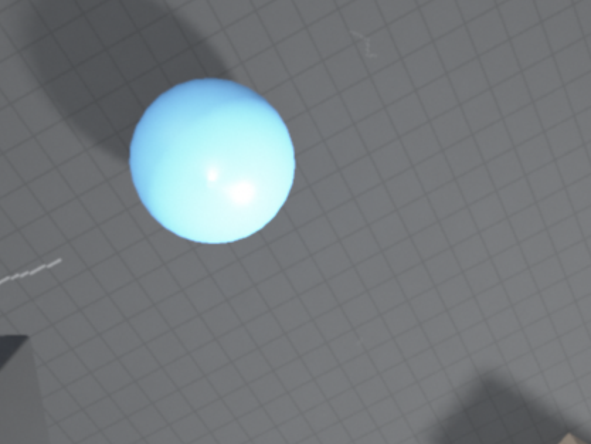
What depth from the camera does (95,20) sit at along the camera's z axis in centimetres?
17.7

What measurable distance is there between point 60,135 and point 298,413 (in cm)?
11.2

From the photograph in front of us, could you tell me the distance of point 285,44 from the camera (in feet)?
0.600

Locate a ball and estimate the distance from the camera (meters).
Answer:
(211, 161), 0.151 meters

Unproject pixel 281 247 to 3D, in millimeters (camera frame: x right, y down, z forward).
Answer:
(-4, 8, 201)

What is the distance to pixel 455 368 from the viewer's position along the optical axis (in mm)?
220

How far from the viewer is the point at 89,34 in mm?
178

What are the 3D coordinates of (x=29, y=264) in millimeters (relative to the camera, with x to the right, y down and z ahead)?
(-76, 12, 196)

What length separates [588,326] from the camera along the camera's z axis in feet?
0.721

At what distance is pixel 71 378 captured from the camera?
8.24 inches

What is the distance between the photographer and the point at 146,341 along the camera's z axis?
0.681 ft

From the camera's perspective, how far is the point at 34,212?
7.55 inches
